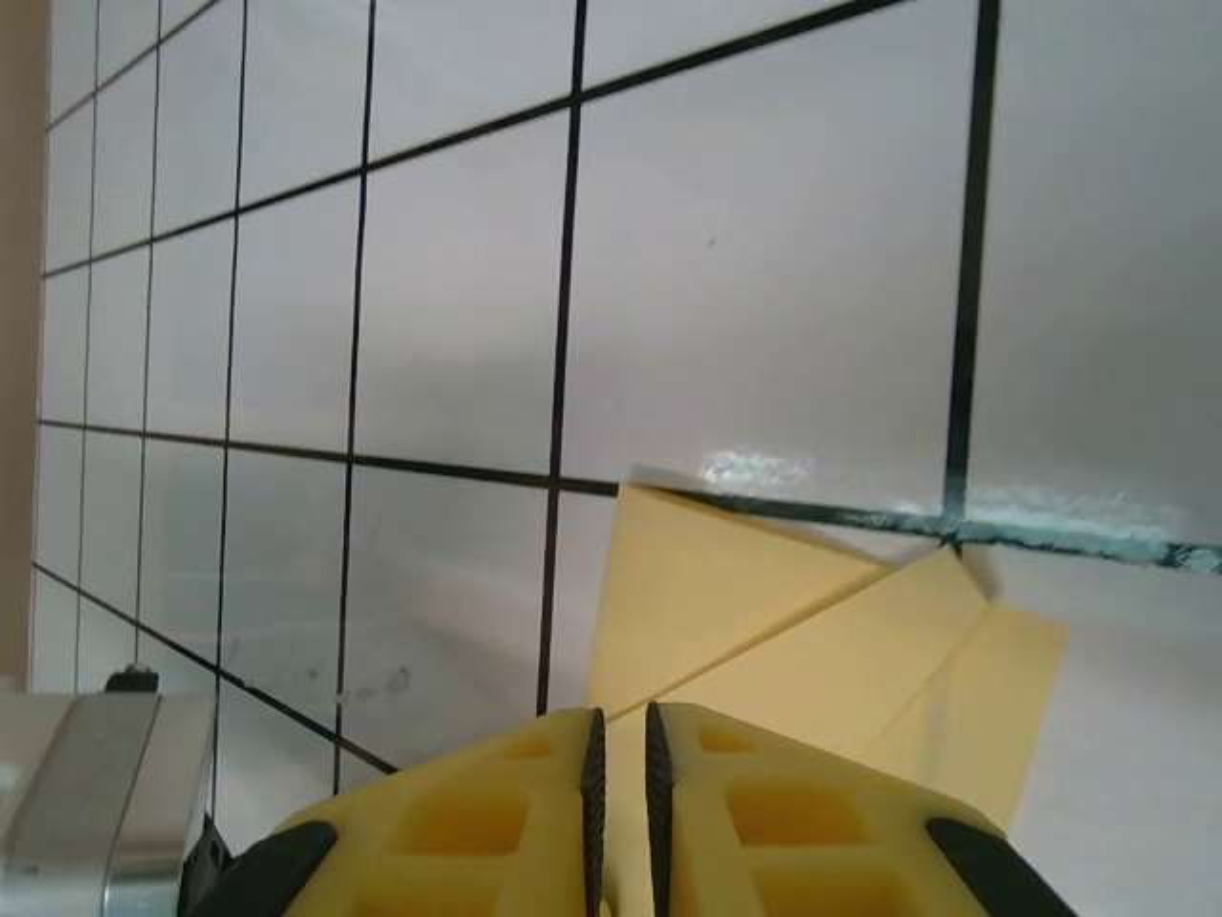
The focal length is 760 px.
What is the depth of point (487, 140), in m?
0.217
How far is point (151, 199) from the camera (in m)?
0.389
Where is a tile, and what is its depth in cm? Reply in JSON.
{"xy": [461, 295], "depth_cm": 22.4}
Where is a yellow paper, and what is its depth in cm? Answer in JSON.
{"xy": [965, 736], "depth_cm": 13.3}
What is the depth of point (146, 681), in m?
0.144
